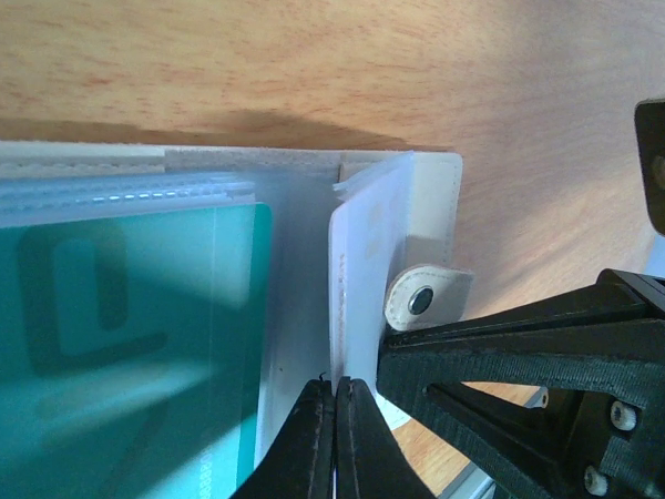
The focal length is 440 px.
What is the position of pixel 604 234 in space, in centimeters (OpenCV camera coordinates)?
(20.3, -1.1, 32.1)

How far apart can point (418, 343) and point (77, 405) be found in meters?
0.091

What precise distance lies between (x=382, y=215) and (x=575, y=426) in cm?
8.2

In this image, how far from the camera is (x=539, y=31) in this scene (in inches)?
6.19

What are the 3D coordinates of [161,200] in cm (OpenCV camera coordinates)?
(-2.7, -0.8, 6.8)

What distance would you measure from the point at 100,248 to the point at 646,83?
1.110 feet

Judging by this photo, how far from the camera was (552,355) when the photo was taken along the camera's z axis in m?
0.107

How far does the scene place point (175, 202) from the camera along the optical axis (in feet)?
0.228

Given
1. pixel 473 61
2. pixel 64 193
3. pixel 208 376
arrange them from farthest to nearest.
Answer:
pixel 473 61, pixel 208 376, pixel 64 193

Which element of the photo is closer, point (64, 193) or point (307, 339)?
point (64, 193)

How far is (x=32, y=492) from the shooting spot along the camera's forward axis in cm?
6.4

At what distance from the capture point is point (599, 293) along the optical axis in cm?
13.7

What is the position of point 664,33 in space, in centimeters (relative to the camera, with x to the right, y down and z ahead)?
(20.8, -13.5, 27.0)

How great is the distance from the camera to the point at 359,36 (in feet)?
0.325

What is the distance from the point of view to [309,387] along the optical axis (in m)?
0.087

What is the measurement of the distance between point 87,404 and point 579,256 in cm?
30.3

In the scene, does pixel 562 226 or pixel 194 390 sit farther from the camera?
pixel 562 226

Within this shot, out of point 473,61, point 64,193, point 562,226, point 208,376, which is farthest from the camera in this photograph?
point 562,226

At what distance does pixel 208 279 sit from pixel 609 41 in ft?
0.758

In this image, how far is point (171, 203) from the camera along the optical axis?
0.069 m

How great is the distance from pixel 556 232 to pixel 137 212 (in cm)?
23.6

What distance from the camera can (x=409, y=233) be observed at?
0.428 ft

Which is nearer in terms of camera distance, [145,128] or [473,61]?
[145,128]
